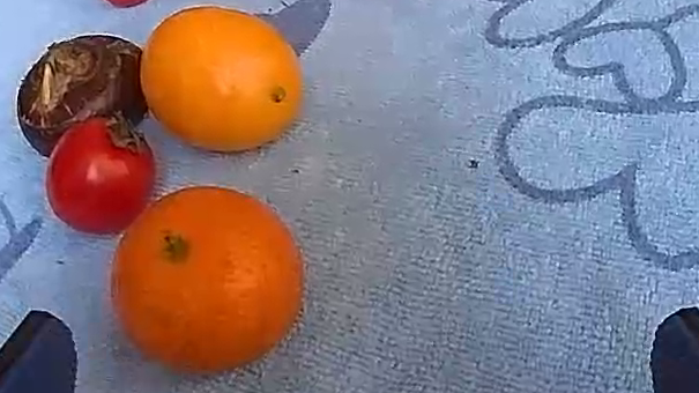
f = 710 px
- the larger orange at pixel (x=207, y=266) depth estimate: 129 millimetres
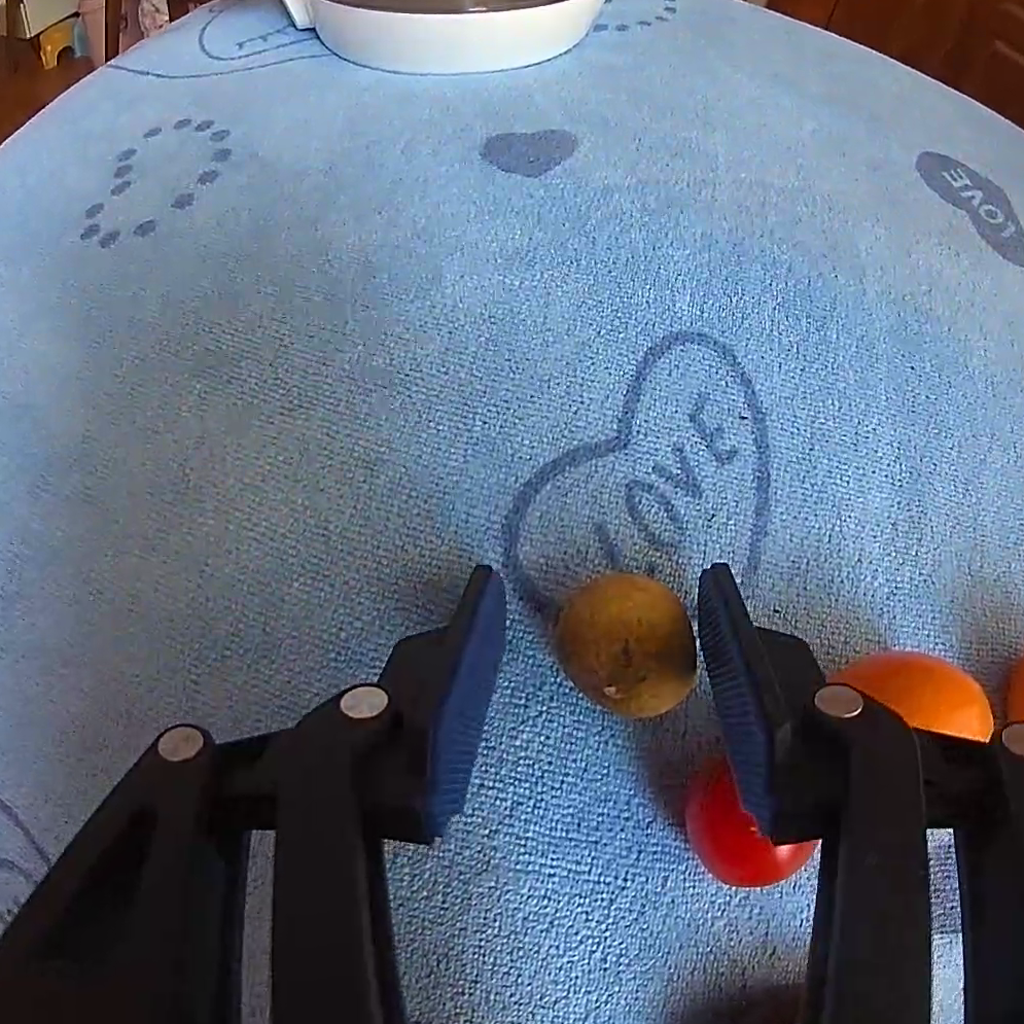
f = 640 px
- the blue heart-printed desk cloth depth estimate: 143 millimetres
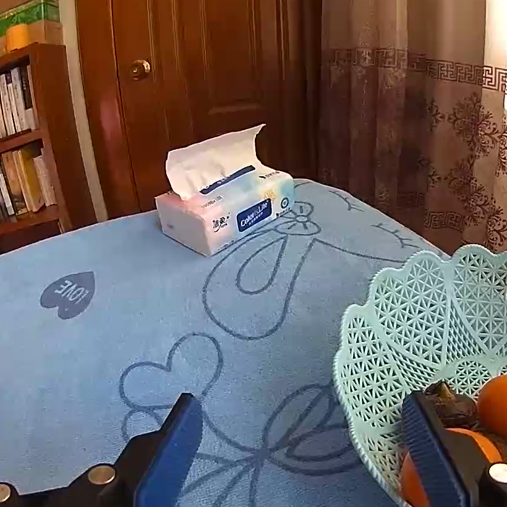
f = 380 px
- the bookshelf at pixel (x=56, y=135) depth estimate: 890 millimetres
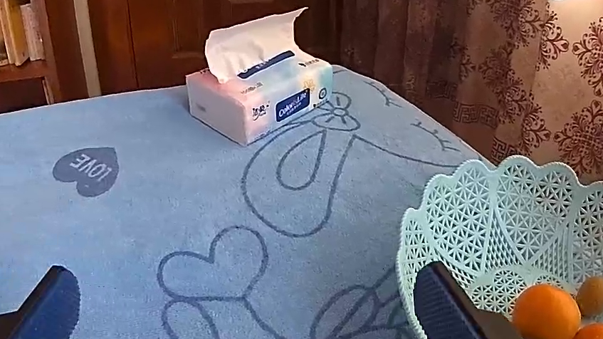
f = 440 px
- the small brown kiwi at pixel (x=592, y=297) depth estimate: 204 millimetres
